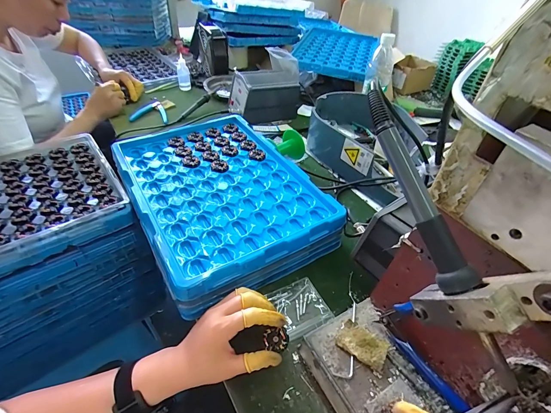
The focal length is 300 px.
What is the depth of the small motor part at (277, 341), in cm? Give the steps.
Opposite edges: (263, 340), (289, 340)
Physical span ≈ 3.0 cm
Apparent span = 289 - 263 = 26 px
Distance = focal length × physical span / apparent span = 300 × 3.0 / 26 = 34.6 cm
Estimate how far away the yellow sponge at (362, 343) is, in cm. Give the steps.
Opposite edges: (337, 331), (385, 359)
Physical span ≈ 6.0 cm
Apparent span = √((385 - 337)² + (359 - 331)²) = 56 px
Distance = focal length × physical span / apparent span = 300 × 6.0 / 56 = 32.1 cm
